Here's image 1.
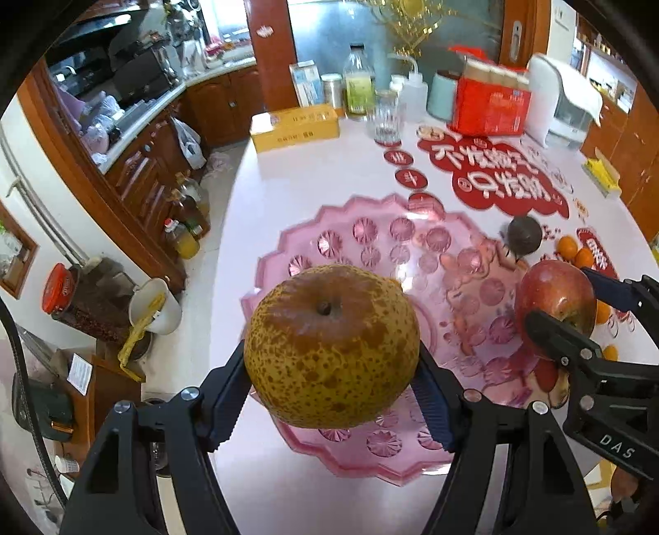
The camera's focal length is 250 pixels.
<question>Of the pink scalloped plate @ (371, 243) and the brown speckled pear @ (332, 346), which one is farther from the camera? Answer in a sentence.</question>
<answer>The more distant is the pink scalloped plate.</answer>
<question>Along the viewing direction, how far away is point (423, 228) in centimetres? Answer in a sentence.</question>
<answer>It's 26.7 centimeters away.</answer>
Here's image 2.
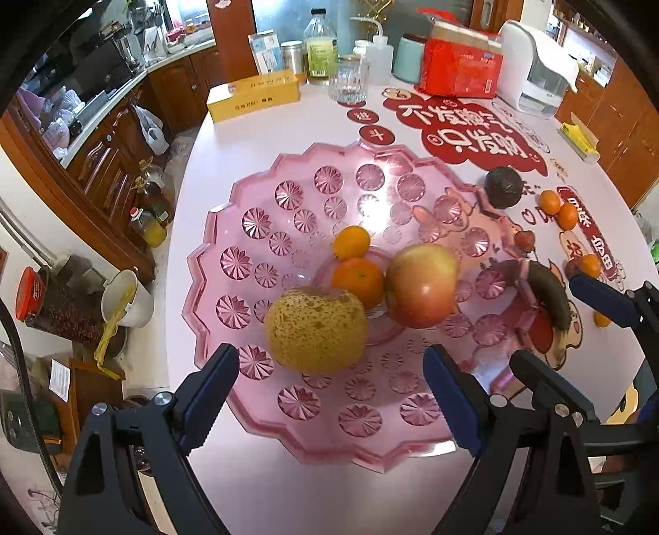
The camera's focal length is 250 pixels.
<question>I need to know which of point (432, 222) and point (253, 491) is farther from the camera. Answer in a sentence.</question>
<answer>Point (432, 222) is further.</answer>
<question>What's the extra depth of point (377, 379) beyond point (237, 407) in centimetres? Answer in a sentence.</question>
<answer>Point (377, 379) is farther by 4.7 centimeters.</answer>
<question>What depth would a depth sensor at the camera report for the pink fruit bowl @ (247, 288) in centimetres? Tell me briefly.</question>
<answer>20.1 centimeters or so.</answer>
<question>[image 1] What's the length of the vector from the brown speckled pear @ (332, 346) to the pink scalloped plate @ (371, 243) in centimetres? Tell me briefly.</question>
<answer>22.2 centimeters</answer>
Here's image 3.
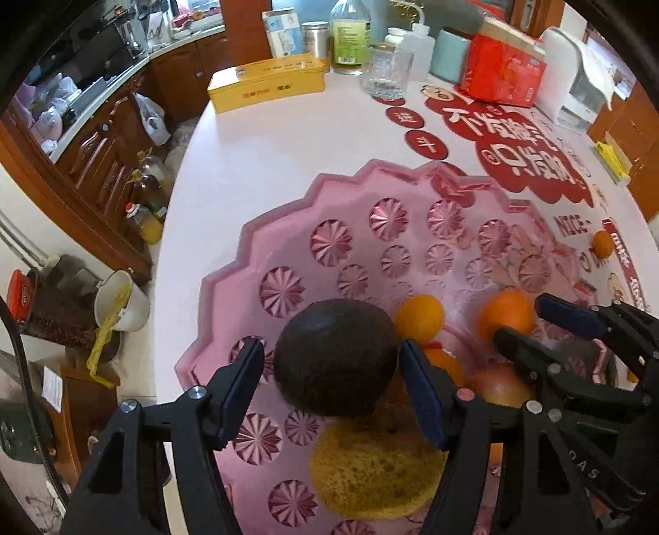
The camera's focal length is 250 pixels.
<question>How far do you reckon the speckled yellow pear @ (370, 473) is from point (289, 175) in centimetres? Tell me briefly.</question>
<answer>Approximately 24.9 centimeters.</answer>
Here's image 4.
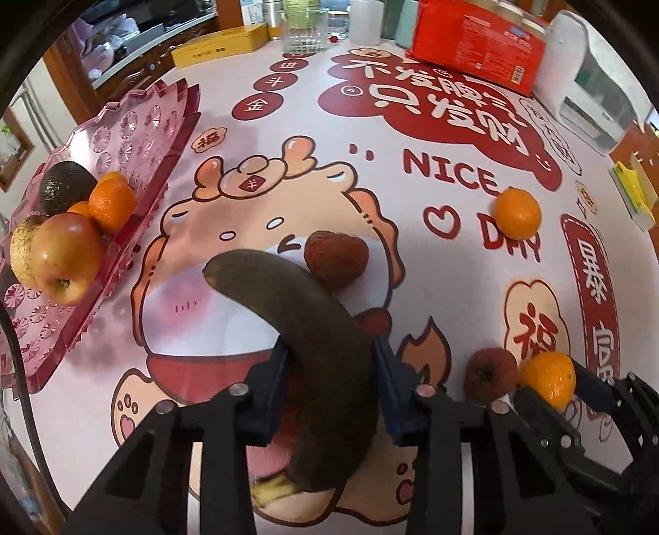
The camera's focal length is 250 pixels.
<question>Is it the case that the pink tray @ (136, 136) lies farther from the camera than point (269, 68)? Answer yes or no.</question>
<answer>No.</answer>
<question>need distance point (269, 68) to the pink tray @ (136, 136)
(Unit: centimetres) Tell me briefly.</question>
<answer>21.7 centimeters or so.</answer>
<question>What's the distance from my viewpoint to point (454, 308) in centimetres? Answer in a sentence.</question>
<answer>It's 13.6 centimeters away.</answer>
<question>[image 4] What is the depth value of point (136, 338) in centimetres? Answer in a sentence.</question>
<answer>I'd estimate 12.5 centimeters.</answer>
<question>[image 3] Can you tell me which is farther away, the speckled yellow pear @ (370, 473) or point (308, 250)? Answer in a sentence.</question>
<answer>Point (308, 250) is more distant.</answer>
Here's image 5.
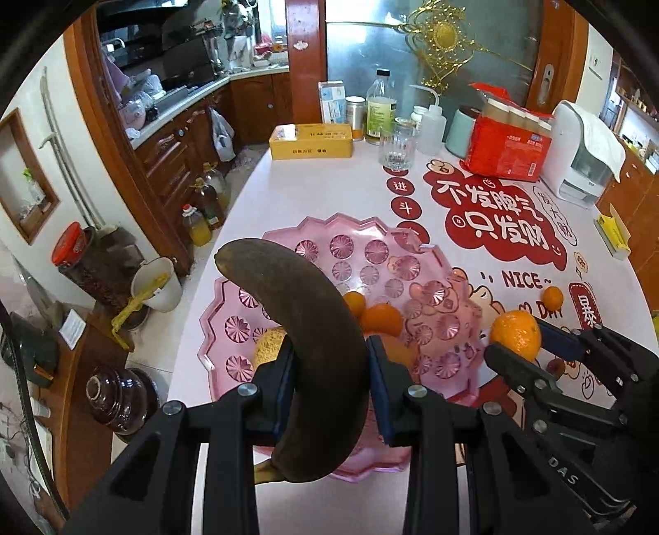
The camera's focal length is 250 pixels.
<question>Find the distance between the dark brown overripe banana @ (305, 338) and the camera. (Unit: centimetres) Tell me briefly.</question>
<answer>Depth: 10.3 centimeters.</answer>
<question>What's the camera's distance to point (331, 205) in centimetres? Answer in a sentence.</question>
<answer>The camera is 41.7 centimeters from point (331, 205).</answer>
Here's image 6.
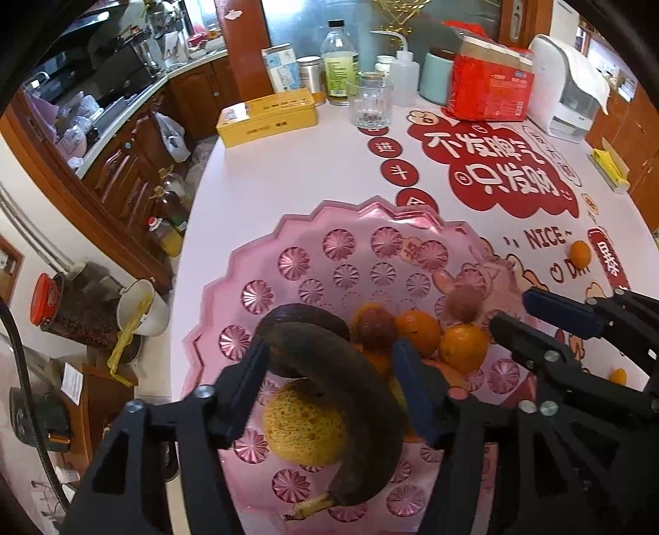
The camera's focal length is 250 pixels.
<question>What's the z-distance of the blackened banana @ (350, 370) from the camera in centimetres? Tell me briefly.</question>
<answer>13.3 centimeters from the camera.</answer>
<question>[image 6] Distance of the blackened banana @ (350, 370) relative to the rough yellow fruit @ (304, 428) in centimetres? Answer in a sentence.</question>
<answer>It's about 4.6 centimeters.</answer>
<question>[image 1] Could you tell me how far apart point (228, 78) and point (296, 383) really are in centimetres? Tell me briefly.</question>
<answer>~209.3 centimeters</answer>
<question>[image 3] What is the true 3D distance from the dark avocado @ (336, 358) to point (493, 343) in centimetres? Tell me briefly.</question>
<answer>Estimated: 10.3 centimeters.</answer>
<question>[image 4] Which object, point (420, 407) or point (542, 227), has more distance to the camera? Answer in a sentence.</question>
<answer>It would be point (542, 227).</answer>
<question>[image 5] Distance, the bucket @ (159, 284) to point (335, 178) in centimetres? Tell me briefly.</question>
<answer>About 101.5 centimeters apart.</answer>
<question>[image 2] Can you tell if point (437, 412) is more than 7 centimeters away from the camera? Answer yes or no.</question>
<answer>Yes.</answer>
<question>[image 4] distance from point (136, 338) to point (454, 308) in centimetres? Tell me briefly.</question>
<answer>Approximately 19.9 centimeters.</answer>
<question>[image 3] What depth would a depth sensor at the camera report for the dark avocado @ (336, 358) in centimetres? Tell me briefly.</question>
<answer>Estimated at 10.1 centimeters.</answer>
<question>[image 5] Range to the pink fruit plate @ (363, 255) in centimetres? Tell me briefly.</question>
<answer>Depth: 30.4 centimeters.</answer>
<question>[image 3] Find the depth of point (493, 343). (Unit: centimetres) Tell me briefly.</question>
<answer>Depth: 13.0 centimeters.</answer>
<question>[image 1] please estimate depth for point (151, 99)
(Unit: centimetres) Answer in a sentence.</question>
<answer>The camera is 108.5 centimeters from point (151, 99).</answer>
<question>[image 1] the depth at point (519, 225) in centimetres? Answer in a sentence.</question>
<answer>Point (519, 225) sits about 26.4 centimeters away.</answer>
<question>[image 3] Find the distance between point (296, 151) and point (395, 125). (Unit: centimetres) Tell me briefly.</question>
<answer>Around 13.9 centimeters, point to point.</answer>
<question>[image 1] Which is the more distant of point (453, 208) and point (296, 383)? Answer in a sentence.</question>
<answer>Point (453, 208) is the farther one.</answer>
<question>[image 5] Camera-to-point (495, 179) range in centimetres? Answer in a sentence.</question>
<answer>The depth is 49.5 centimeters.</answer>
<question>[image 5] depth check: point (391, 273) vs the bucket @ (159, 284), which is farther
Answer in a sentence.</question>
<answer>It would be the bucket @ (159, 284).</answer>
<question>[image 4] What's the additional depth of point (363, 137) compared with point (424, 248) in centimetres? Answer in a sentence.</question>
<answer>That's about 4.0 centimeters.</answer>
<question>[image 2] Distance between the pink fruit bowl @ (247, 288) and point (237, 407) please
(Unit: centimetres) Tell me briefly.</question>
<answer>About 9.8 centimeters apart.</answer>
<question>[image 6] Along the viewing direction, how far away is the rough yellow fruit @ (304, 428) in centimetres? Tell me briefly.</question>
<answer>13.1 centimeters, roughly.</answer>
